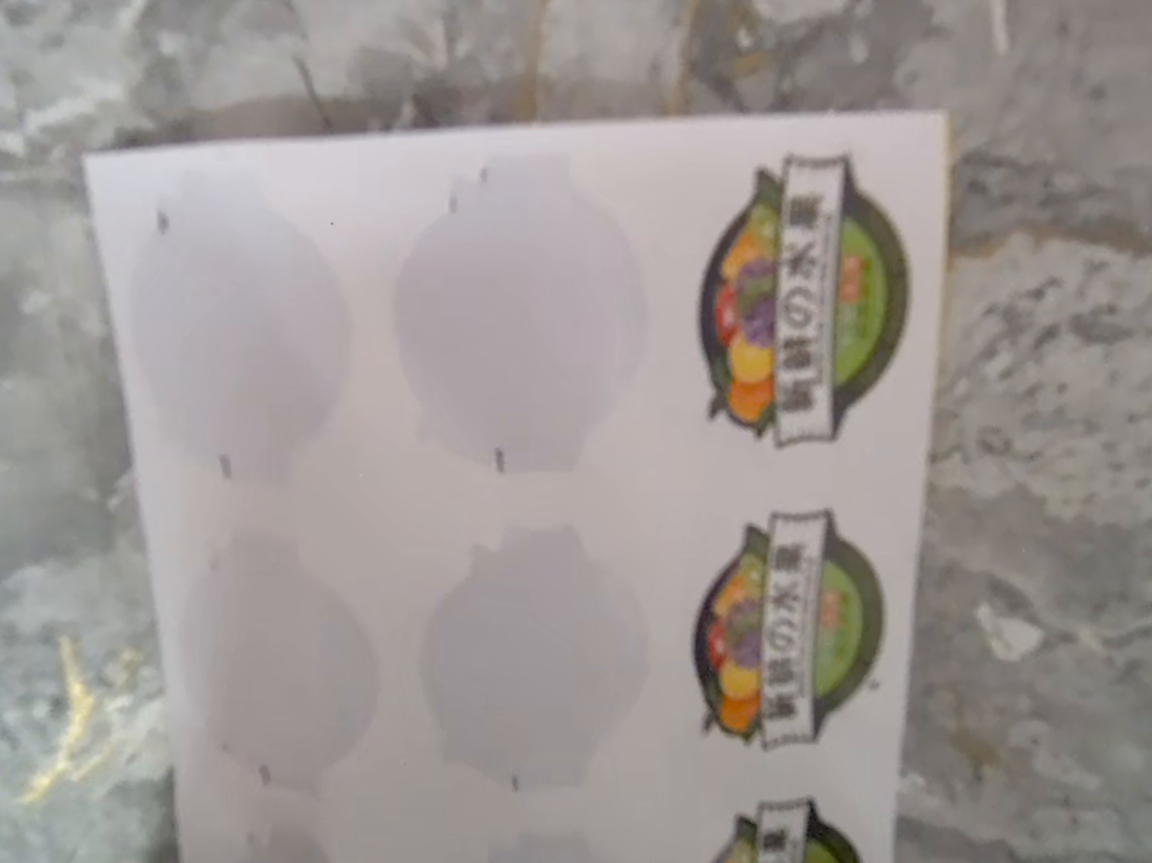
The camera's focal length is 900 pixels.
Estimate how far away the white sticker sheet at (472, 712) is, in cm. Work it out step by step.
Real size ~ 7.4 cm
Endpoints: (169, 727), (906, 692)
Size in the image = sqrt((906 - 169)**2 + (727 - 692)**2) = 738 px
Distance = focal length * real size / size in the image = 900 * 7.4 / 738 = 9.0 cm
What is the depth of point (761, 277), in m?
0.080
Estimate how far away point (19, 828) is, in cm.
9.4
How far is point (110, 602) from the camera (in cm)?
8.8
